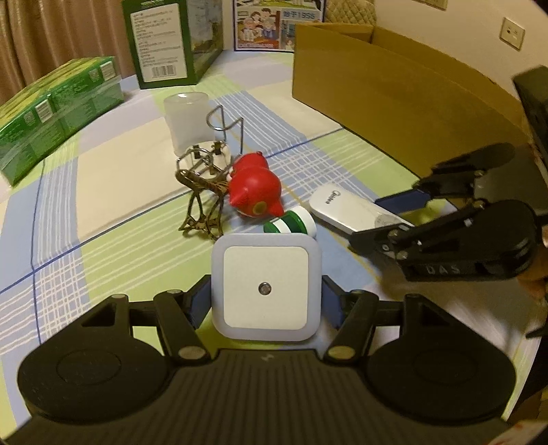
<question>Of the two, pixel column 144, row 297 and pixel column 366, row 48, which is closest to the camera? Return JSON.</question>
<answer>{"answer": "pixel column 144, row 297"}</answer>
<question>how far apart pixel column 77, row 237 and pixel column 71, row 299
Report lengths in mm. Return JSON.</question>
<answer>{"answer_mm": 72}</answer>
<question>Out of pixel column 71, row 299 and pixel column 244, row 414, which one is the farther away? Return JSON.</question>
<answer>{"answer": "pixel column 71, row 299"}</answer>
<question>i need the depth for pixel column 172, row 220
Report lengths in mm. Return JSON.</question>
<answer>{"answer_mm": 232}</answer>
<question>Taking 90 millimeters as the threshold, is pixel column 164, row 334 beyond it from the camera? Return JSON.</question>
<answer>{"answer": false}</answer>
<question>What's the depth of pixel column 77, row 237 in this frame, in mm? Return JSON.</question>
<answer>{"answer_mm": 214}</answer>
